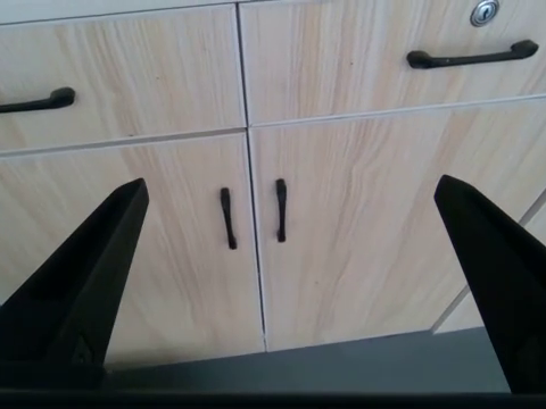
Okay, the cabinet doors at (x=382, y=251) versus the surface at (x=66, y=224): which one's closer to the camera? The surface at (x=66, y=224)
distance camera the surface at (x=242, y=356)
[centimetres] Approx. 101.9cm
Identify the one closer to the camera: the surface at (x=3, y=41) or the surface at (x=191, y=349). The surface at (x=3, y=41)
Let me know whether the surface at (x=167, y=314) is farther from the camera than 100cm. Reply YES or NO. NO
